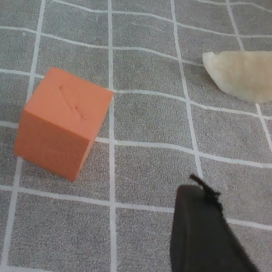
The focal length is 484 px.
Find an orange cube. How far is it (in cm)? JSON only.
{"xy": [64, 122], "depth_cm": 22.0}
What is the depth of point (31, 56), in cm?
29.8
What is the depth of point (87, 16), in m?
0.337
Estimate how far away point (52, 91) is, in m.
0.232
